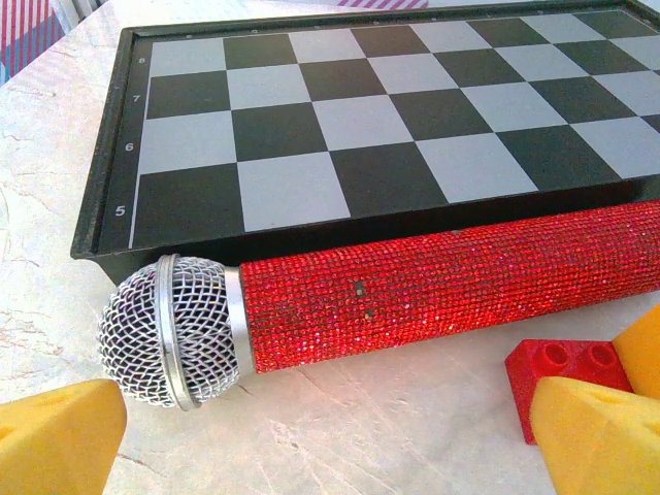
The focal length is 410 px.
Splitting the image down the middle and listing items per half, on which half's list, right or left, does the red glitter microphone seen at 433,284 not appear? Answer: left
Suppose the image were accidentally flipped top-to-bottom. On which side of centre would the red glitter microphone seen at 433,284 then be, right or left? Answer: right
